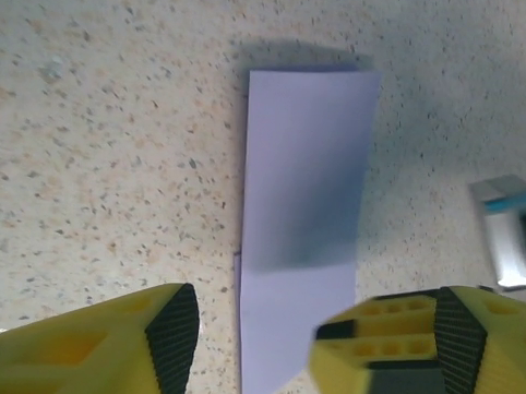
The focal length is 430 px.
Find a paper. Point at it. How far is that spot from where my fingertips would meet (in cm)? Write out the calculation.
Where the fingertips would meet: pixel (315, 305), depth ≈ 9.3 cm
Paper: pixel (311, 119), depth ≈ 25.4 cm
Forward = object depth − fingertip depth = 25.4 − 9.3 = 16.1 cm
Right of the fingertips ≈ 0.0 cm
Down from the fingertips ≈ -5.2 cm
Total distance = √(forward² + right² + down²) = √(16.1² + 0.0² + (-5.2)²) = 16.9 cm
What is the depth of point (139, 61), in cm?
18.6
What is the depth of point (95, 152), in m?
0.180
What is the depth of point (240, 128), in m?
0.224
